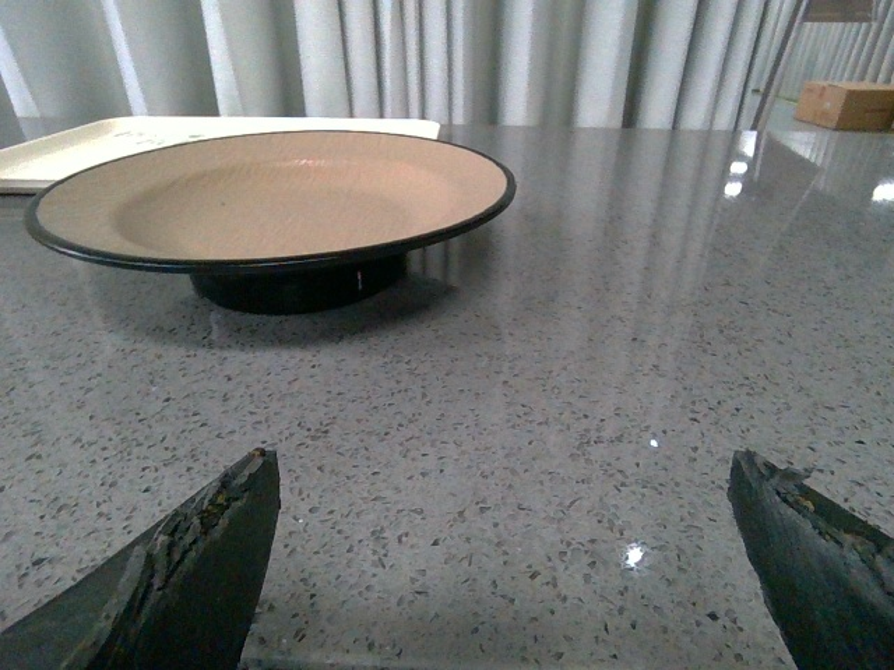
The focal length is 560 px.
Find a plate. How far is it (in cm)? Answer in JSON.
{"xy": [273, 204], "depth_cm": 33.2}
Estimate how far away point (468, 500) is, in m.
0.16
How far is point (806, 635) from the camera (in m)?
0.08
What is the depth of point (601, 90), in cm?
66.9
